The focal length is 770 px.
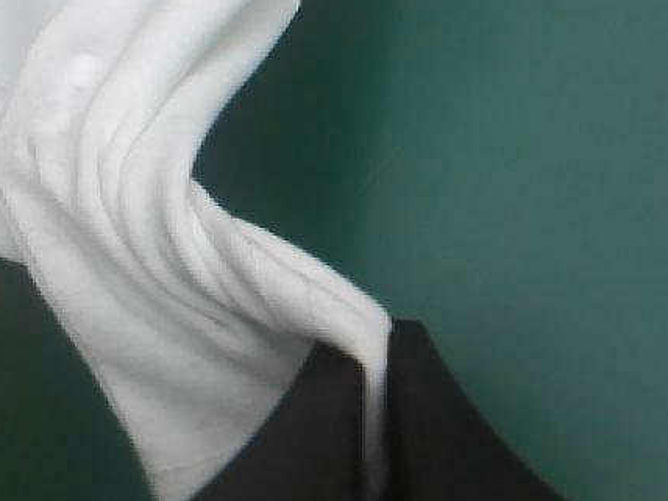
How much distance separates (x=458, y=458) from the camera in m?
0.082

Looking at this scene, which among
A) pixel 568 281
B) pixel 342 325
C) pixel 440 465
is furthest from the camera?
pixel 568 281

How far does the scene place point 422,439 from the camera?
0.284ft

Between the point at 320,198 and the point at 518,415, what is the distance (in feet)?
0.312

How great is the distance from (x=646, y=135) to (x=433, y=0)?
0.090m

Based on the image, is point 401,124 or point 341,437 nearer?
point 341,437

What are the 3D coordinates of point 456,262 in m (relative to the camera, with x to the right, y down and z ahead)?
(0.040, 0.004, 0.255)

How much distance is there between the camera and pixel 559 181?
0.256 meters

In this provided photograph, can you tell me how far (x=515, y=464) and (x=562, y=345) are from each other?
6.74 inches

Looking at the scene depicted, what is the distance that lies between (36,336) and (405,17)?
170 millimetres

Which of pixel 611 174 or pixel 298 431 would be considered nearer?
pixel 298 431

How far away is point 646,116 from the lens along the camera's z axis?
256mm

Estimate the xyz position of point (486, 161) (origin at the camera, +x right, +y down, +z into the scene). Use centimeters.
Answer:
(5.2, -3.0, 26.1)

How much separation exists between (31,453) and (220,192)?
0.337 ft

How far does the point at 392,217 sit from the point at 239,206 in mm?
54

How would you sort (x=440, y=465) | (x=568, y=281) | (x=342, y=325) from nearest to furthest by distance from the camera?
(x=440, y=465), (x=342, y=325), (x=568, y=281)

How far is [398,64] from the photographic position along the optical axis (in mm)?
273

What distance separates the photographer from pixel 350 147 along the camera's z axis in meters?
0.268

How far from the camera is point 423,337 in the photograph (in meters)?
0.113

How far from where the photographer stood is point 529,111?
0.861 ft

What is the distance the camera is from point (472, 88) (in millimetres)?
267

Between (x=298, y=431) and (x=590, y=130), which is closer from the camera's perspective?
(x=298, y=431)

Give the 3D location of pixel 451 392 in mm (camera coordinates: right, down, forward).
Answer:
(15, 17, 97)
